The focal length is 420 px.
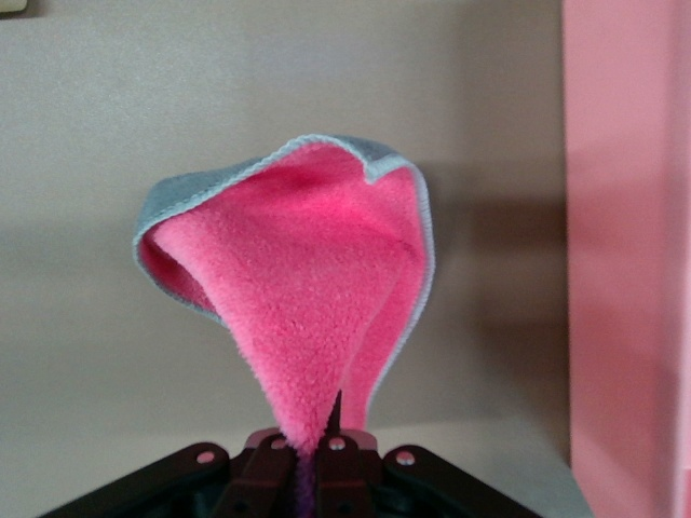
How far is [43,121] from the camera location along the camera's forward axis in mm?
224

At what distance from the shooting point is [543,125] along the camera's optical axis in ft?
0.727

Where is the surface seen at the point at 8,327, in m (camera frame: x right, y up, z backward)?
(-0.211, -0.041, -0.256)

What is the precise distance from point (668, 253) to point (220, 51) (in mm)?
218

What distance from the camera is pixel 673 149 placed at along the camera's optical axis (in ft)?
0.446

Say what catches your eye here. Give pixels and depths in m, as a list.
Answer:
- cloth [313, 313]: 0.148 m

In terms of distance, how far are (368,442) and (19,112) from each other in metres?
0.247

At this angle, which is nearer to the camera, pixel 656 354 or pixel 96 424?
pixel 656 354

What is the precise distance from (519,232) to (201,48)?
0.198m

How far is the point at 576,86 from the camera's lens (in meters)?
0.200

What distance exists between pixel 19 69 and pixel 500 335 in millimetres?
304

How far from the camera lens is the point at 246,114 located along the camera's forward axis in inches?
8.74

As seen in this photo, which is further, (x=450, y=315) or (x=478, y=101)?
(x=450, y=315)

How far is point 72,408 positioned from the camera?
27.1 cm

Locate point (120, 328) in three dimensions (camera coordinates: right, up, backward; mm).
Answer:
(-140, -42, -256)

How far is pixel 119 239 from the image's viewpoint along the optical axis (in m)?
0.241

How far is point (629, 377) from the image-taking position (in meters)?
0.183

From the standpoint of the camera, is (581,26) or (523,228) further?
(523,228)
